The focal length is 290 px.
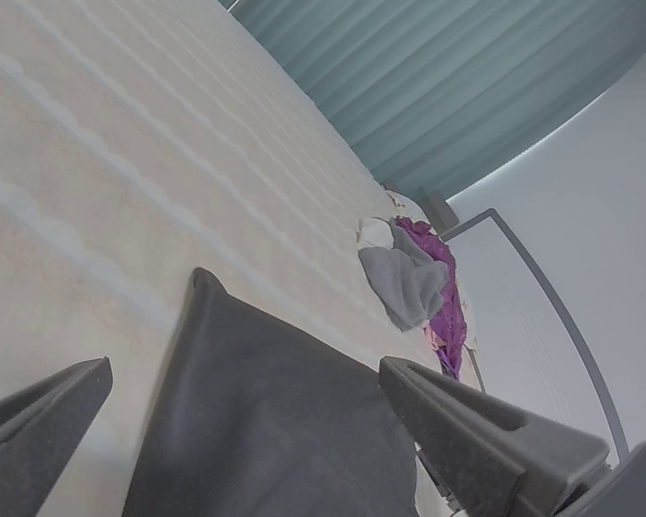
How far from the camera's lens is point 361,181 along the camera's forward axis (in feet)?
3.252

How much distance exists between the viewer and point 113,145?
15.9 cm

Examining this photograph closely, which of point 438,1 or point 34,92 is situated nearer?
point 34,92

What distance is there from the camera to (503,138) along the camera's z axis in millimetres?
1615

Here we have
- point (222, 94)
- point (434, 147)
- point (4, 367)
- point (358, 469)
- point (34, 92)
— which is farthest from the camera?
point (434, 147)

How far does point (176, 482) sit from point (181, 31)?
0.561 m

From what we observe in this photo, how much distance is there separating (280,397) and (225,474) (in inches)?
2.51

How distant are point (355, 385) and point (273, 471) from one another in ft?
0.453

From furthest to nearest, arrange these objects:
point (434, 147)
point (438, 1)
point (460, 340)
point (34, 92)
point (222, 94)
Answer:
1. point (434, 147)
2. point (438, 1)
3. point (460, 340)
4. point (222, 94)
5. point (34, 92)

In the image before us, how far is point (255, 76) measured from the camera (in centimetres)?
57.4

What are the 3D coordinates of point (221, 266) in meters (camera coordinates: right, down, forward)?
(-0.074, 0.007, 0.209)

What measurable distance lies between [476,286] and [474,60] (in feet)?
3.759

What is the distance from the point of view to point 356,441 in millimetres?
228

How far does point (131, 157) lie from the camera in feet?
0.560

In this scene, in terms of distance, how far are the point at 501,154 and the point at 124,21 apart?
6.682 ft

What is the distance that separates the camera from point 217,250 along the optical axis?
0.696ft

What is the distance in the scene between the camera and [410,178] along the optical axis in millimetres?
1800

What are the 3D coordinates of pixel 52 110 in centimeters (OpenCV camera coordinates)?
(-17.0, -9.4, 12.0)

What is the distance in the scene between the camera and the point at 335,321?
0.331 m

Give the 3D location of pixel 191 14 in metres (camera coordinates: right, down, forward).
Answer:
(-0.257, -0.531, 0.457)

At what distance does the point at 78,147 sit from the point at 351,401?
0.947 ft

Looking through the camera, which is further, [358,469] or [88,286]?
[358,469]

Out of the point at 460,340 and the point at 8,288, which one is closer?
the point at 8,288
